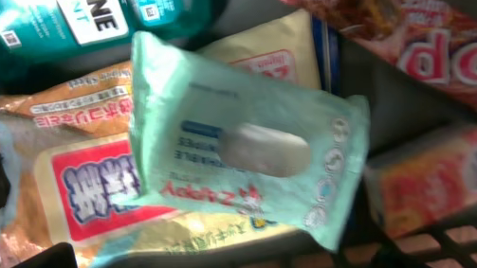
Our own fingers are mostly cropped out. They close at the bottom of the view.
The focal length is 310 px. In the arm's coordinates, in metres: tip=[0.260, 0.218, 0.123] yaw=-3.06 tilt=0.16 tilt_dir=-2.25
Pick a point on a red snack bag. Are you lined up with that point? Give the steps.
Red snack bag: pixel (447, 47)
Going straight down, the gripper lands at: (206, 184)
Error right in the picture: about 0.131 m
Error up in the picture: about 0.064 m
Picture right, in the arm's axes = (cos(yaw), sin(yaw)) = (cos(-3.06), sin(-3.06)) = (-0.997, -0.082)
Picture up, in the arm's axes = (-sin(yaw), cos(yaw)) = (0.082, -0.997)
Move = error right * picture right + error up * picture up = 0.131 * (-0.997, -0.082) + 0.064 * (0.082, -0.997) = (-0.125, -0.075) m
New position = tip + move = (0.260, 0.218) + (-0.125, -0.075) = (0.135, 0.143) m
Distance to move = sqrt((-0.125)^2 + (-0.075)^2) = 0.146 m
Lined up (within 0.02 m)? 0.146 >= 0.02, so no
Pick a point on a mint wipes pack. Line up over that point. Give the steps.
Mint wipes pack: pixel (242, 152)
Going straight down, the gripper lands at: (206, 184)
Error right in the picture: about 0.017 m
Error up in the picture: about 0.015 m
Picture right, in the arm's axes = (cos(yaw), sin(yaw)) = (cos(-3.06), sin(-3.06)) = (-0.997, -0.082)
Picture up, in the arm's axes = (-sin(yaw), cos(yaw)) = (0.082, -0.997)
Move = error right * picture right + error up * picture up = 0.017 * (-0.997, -0.082) + 0.015 * (0.082, -0.997) = (-0.016, -0.016) m
New position = tip + move = (0.260, 0.218) + (-0.016, -0.016) = (0.244, 0.202) m
Distance to move = sqrt((-0.016)^2 + (-0.016)^2) = 0.023 m
Lined up before moving (within 0.02 m)? 0.023 >= 0.02, so no
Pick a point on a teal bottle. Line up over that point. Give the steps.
Teal bottle: pixel (58, 20)
Going straight down, the gripper lands at: (206, 184)
Error right in the picture: about -0.063 m
Error up in the picture: about 0.072 m
Picture right, in the arm's axes = (cos(yaw), sin(yaw)) = (cos(-3.06), sin(-3.06)) = (-0.997, -0.082)
Picture up, in the arm's axes = (-sin(yaw), cos(yaw)) = (0.082, -0.997)
Move = error right * picture right + error up * picture up = -0.063 * (-0.997, -0.082) + 0.072 * (0.082, -0.997) = (0.069, -0.067) m
New position = tip + move = (0.260, 0.218) + (0.069, -0.067) = (0.329, 0.151) m
Distance to move = sqrt(0.069^2 + (-0.067)^2) = 0.096 m
Lined up before moving (within 0.02 m)? 0.096 >= 0.02, so no
